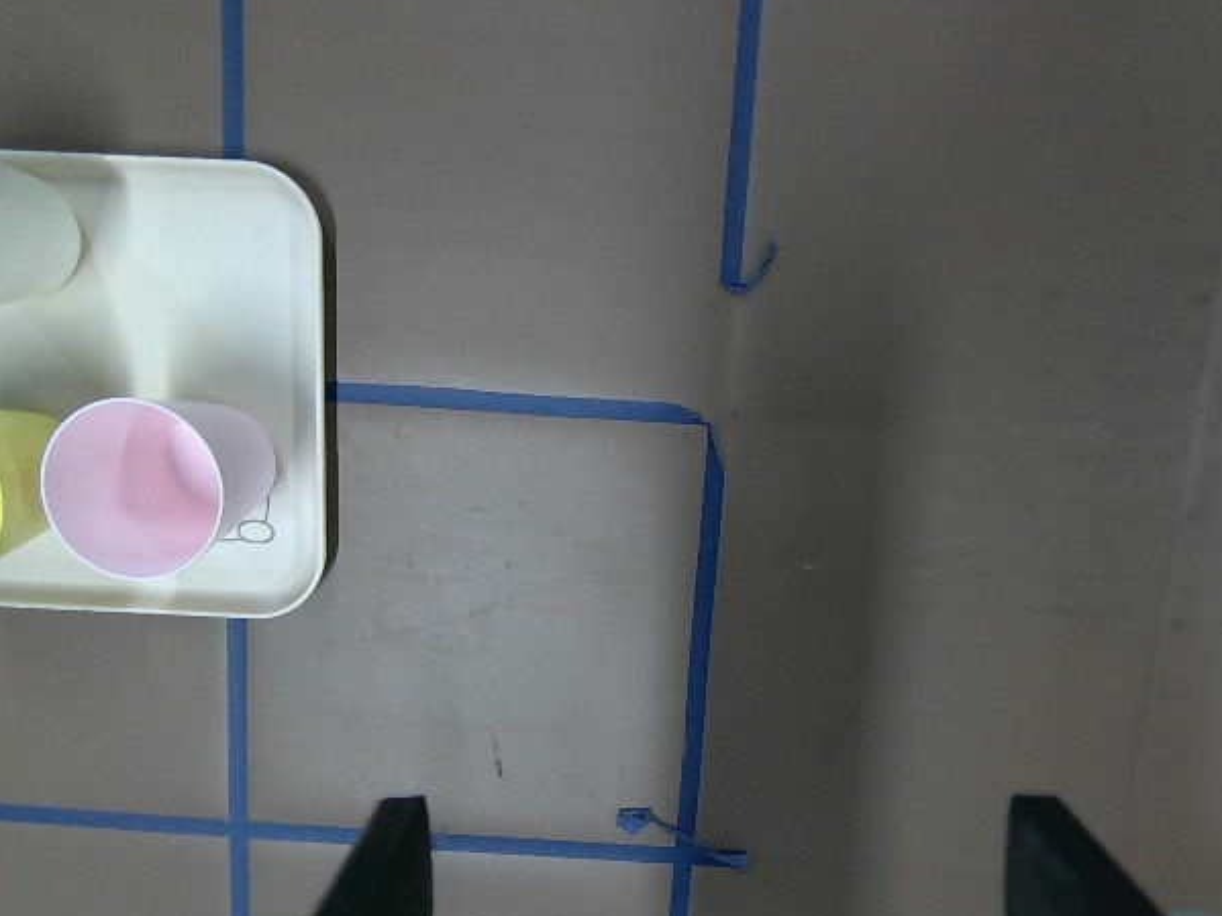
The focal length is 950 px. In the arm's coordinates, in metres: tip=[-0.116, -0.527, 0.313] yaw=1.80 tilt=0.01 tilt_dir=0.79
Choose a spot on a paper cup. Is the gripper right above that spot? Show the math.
Paper cup: pixel (147, 480)
Going straight down, the gripper lands at: (678, 510)
Gap right in the picture ≈ -0.256 m
Gap up in the picture ≈ 0.023 m
Picture right, in the arm's axes = (cos(yaw), sin(yaw)) = (cos(1.80), sin(1.80)) = (-0.227, 0.974)
Picture up, in the arm's axes = (-sin(yaw), cos(yaw)) = (-0.974, -0.227)
Move = gap right × picture right + gap up × picture up = -0.256 × (-0.227, 0.974) + 0.023 × (-0.974, -0.227) = (0.036, -0.255) m
Goal = tip + move = (-0.116, -0.527) + (0.036, -0.255) = (-0.080, -0.782) m
Distance to move = √(0.036² + (-0.255)²) = 0.258 m
Lined up (within 0.02 m)? 0.258 ≥ 0.02, so no
